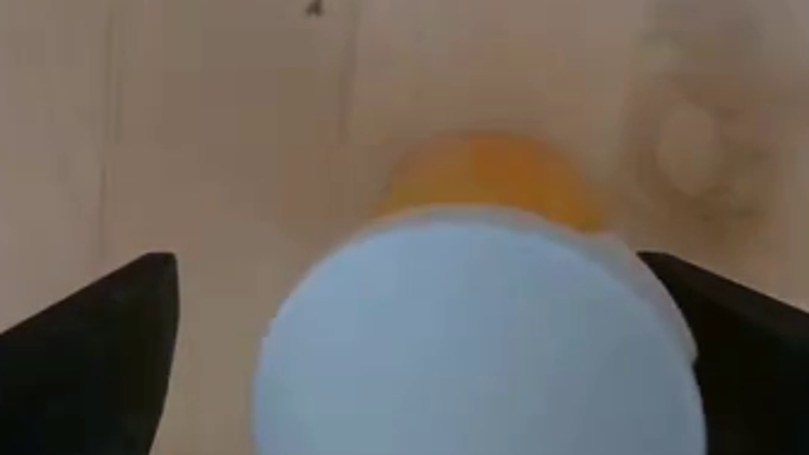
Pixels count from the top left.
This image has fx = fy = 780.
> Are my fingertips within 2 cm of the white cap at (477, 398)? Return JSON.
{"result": false}
